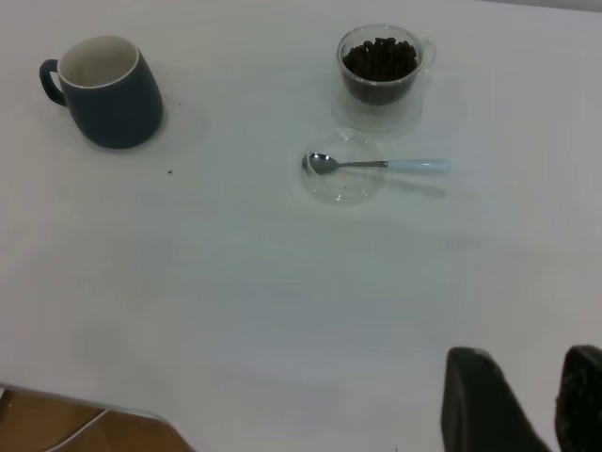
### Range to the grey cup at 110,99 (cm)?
Roughly 54.5 cm.

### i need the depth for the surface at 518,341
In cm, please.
Roughly 48.0 cm.

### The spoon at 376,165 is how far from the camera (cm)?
Roughly 58.2 cm.

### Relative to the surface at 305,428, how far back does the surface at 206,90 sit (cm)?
Roughly 19.6 cm.

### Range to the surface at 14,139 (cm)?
Roughly 61.9 cm.

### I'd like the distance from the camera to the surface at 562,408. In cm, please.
Roughly 12.7 cm.

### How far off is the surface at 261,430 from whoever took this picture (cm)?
Roughly 45.2 cm.

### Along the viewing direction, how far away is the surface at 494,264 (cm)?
Roughly 51.9 cm.

